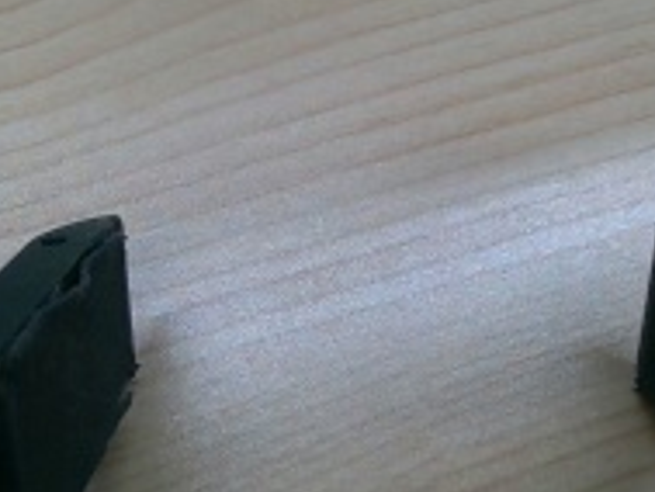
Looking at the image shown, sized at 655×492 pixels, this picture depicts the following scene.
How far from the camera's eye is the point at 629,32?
0.136m

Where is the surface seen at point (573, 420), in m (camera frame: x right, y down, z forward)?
(0.033, 0.024, 0.104)

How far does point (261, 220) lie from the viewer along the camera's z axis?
0.117 meters

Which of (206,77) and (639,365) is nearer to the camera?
(639,365)

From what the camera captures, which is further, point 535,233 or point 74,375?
point 535,233

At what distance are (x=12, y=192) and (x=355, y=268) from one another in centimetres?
5.6

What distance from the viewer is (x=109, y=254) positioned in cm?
8.5

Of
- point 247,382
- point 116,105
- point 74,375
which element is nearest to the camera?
point 74,375

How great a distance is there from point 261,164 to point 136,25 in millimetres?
39

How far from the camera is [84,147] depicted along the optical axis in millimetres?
123

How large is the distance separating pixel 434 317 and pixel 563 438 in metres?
0.024

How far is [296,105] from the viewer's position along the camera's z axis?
0.128 m

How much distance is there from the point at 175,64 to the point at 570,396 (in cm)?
8.5

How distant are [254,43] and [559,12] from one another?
57 millimetres

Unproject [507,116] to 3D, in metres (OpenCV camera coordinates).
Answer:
(0.030, -0.022, 0.127)

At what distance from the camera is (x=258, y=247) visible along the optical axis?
4.54 inches

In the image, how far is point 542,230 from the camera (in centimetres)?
11.7

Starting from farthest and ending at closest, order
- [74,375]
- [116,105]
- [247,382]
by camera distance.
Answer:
[116,105], [247,382], [74,375]

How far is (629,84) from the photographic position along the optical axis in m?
0.131

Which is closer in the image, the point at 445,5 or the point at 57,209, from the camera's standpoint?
the point at 57,209

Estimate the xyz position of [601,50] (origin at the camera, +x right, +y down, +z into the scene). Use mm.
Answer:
(49, -35, 134)

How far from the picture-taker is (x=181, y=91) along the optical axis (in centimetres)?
12.9

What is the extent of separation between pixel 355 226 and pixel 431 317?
0.060 ft
